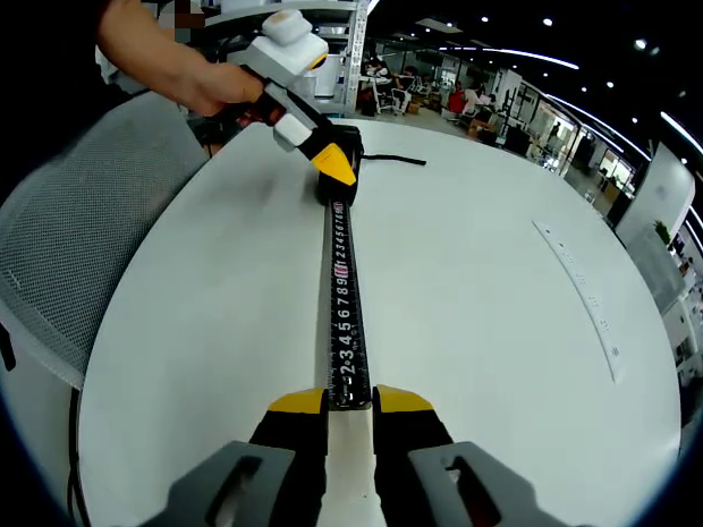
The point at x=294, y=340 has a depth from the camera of 0.161 m.
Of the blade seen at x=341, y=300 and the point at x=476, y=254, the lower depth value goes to the blade seen at x=341, y=300.
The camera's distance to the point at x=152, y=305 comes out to 0.160 m.
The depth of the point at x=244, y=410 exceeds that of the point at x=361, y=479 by 0.022 m.
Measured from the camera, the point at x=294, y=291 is 0.189 m away.
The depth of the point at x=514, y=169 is 0.518 m.
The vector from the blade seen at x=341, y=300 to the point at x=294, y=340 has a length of 0.045 m.
